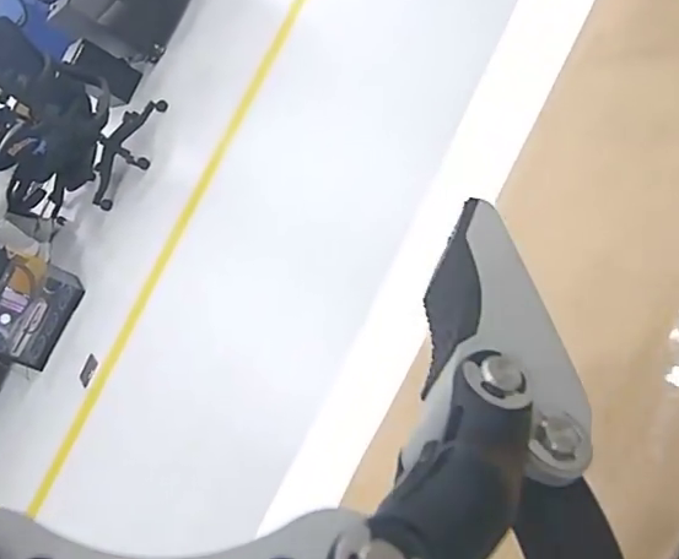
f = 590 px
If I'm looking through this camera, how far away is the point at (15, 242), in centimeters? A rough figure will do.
326 centimeters

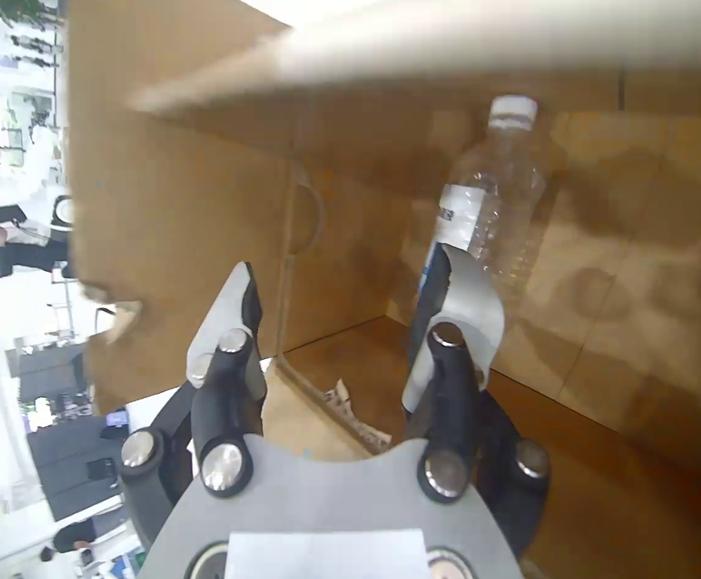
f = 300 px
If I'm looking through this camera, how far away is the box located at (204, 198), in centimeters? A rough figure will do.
16 centimeters

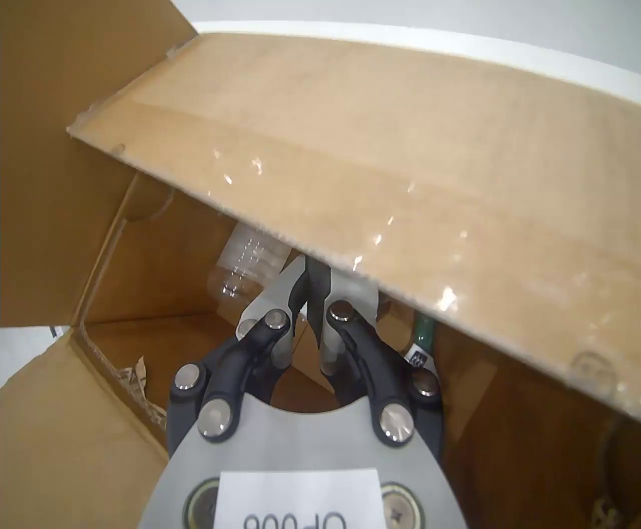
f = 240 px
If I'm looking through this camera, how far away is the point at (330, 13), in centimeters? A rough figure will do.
33 centimeters

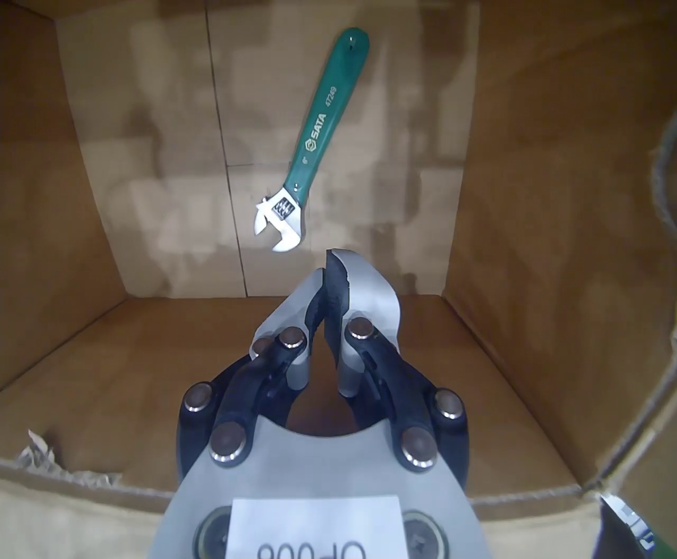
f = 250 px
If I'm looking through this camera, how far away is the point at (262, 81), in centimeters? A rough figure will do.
41 centimeters

